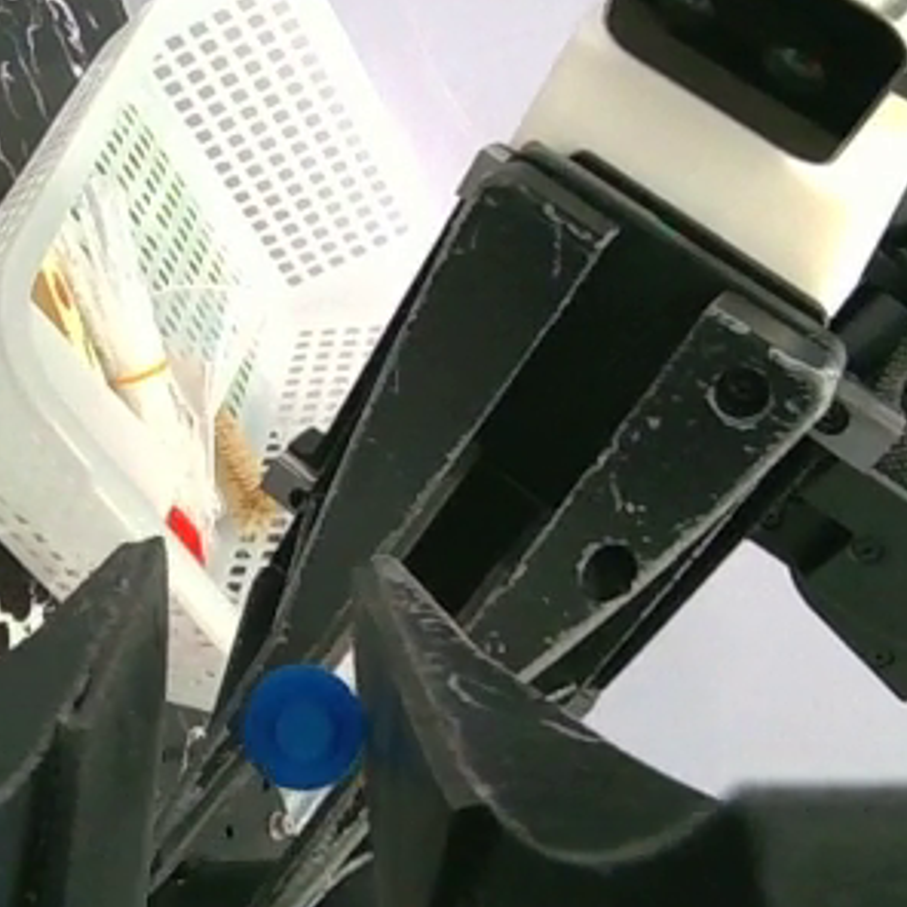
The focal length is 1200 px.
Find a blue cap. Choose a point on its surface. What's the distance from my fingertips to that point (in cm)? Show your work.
Where the fingertips would meet: pixel (264, 586), depth ≈ 14.9 cm
Blue cap: pixel (307, 718), depth ≈ 12.4 cm
Ahead = object depth − fingertip depth = 12.4 − 14.9 = -2.5 cm
Right of the fingertips ≈ 0.5 cm
Down from the fingertips ≈ 1.0 cm
Distance = √(ahead² + right² + down²) = √((-2.5)² + 0.5² + 1.0²) = 2.7 cm
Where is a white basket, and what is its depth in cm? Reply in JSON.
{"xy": [231, 111], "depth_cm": 63.9}
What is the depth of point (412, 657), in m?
0.108
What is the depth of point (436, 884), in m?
0.074
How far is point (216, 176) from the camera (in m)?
0.662
